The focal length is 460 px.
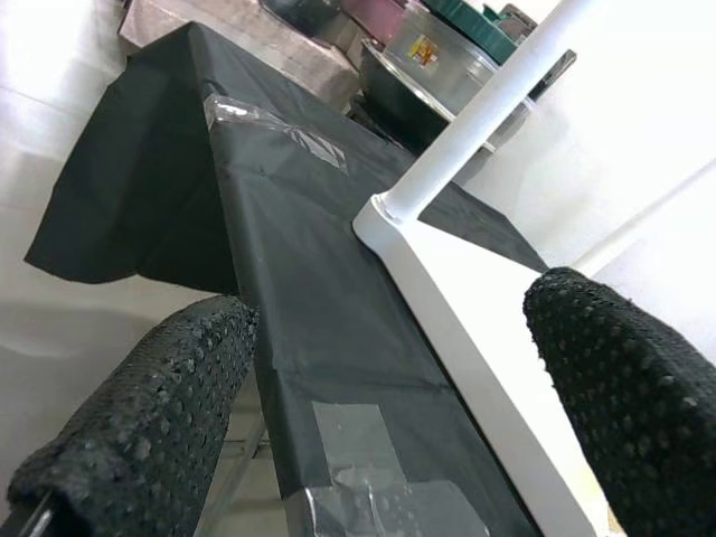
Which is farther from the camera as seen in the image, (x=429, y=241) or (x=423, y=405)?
(x=429, y=241)

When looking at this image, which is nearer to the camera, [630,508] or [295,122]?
[630,508]

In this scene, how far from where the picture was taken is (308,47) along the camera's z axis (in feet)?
3.93

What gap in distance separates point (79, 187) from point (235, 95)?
1.207ft

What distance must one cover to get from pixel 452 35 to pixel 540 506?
909 millimetres

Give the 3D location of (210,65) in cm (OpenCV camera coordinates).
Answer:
(-17.6, -23.4, 52.4)

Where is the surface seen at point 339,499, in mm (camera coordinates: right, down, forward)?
(-12, 116, 228)

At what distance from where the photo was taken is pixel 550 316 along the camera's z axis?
9.3 cm

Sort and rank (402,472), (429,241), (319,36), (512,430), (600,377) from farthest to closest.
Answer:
(319,36) → (429,241) → (512,430) → (402,472) → (600,377)

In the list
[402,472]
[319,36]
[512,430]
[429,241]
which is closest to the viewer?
[402,472]

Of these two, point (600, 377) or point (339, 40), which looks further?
point (339, 40)

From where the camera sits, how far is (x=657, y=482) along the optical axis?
0.07 m

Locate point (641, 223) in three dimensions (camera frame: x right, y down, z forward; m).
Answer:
(0.492, -0.079, 0.805)

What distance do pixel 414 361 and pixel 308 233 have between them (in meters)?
0.15

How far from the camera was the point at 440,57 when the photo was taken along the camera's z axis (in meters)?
1.01

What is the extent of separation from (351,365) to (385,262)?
16.3cm

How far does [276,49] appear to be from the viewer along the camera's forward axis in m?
1.16

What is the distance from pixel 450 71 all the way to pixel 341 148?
51.8 centimetres

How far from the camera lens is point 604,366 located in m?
0.08

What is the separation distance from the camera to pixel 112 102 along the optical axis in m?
0.67

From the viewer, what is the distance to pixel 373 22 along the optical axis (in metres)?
1.22

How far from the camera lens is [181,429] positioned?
2.72 inches
